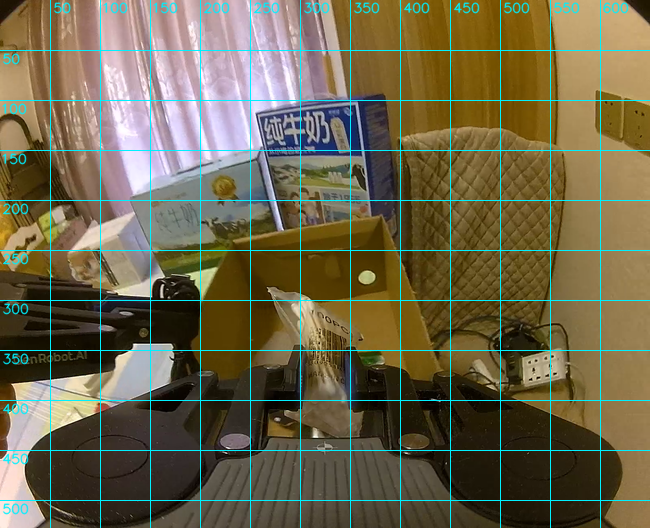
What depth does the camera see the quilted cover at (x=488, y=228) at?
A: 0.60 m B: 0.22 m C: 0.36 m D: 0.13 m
A
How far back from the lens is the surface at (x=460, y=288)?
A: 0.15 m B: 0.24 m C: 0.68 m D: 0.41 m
C
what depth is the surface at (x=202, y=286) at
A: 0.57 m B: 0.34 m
A
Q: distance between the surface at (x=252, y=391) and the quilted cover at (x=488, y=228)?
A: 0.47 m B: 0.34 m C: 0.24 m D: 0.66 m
D
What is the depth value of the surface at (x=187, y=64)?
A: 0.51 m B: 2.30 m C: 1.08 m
C
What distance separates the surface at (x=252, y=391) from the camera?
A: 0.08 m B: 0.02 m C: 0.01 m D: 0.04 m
A
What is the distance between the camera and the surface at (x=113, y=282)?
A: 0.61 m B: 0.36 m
A
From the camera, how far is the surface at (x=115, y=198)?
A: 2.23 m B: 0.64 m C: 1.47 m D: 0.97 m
C
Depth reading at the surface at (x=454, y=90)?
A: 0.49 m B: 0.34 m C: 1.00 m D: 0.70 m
A
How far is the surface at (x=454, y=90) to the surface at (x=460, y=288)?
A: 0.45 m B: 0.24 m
A
